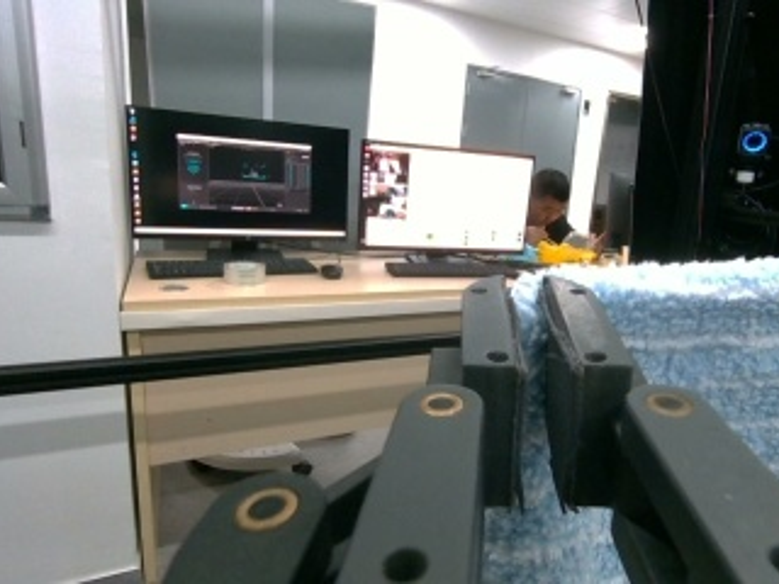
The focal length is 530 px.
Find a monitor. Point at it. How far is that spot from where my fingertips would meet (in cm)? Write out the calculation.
Where the fingertips would meet: at (515, 327), depth ≈ 11.4 cm
Monitor: at (441, 198), depth ≈ 179.4 cm
Forward = object depth - fingertip depth = 179.4 - 11.4 = 168.0 cm
Right of the fingertips ≈ -10.7 cm
Down from the fingertips ≈ -32.7 cm
Total distance = √(forward² + right² + down²) = √(168.0² + (-10.7)² + (-32.7)²) = 171.5 cm
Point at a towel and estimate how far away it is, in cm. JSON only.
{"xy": [733, 327], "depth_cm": 13.3}
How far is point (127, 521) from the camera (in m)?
1.229
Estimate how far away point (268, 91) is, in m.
1.777
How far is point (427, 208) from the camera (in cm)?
178.5
